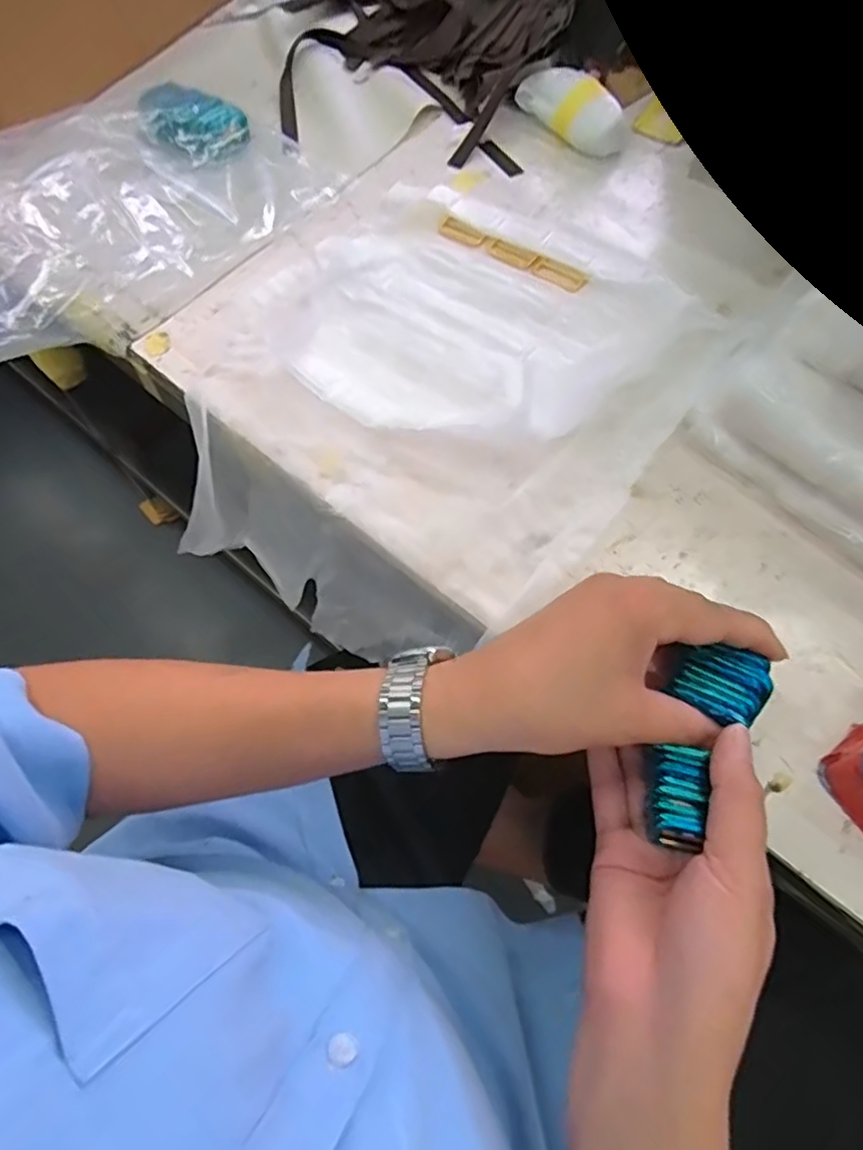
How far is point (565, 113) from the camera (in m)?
0.593
